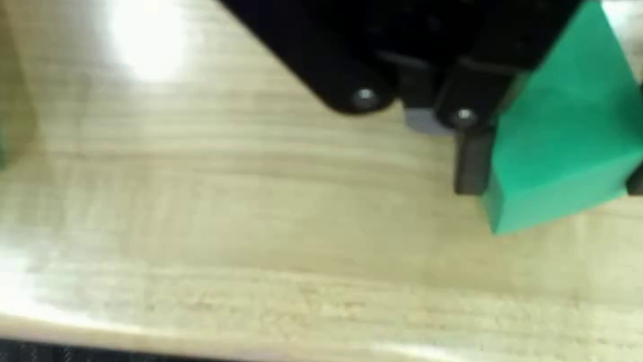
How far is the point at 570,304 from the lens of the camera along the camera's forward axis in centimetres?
21.7

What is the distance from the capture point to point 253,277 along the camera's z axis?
0.758 feet

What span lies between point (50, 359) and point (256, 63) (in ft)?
3.407

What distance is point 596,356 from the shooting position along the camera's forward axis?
0.213 metres

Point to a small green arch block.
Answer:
[573, 114]

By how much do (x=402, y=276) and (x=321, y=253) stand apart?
0.096ft

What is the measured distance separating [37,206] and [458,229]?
146mm

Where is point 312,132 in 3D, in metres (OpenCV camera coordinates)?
(-0.002, -0.017, 0.240)

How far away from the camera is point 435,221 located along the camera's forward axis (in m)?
0.228

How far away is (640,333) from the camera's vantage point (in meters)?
0.213

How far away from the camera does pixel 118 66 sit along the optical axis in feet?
0.825

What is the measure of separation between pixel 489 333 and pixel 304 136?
9.5cm

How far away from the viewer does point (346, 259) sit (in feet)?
0.749

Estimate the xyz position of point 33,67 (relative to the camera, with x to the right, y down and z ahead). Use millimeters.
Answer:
(-100, -39, 255)

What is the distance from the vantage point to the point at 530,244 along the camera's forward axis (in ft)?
0.731
